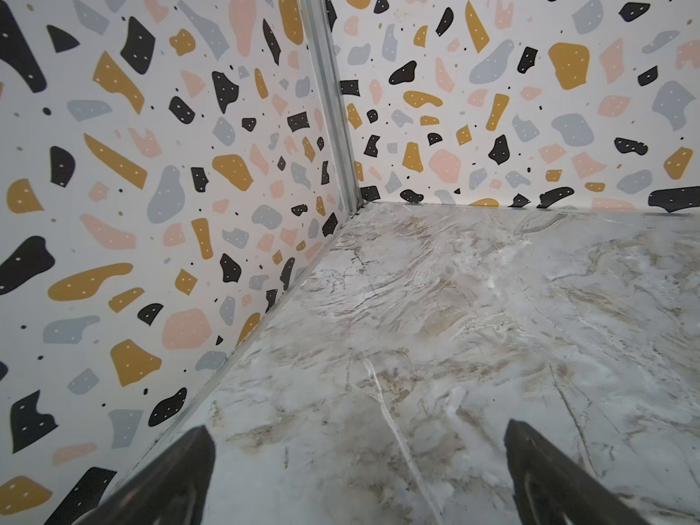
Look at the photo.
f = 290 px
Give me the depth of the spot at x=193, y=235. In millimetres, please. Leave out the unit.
378
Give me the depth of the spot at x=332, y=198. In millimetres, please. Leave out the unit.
626
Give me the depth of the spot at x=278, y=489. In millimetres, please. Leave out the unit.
239
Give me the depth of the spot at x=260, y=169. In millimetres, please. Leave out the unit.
460
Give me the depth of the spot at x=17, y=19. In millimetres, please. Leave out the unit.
250
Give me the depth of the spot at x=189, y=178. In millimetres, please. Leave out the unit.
370
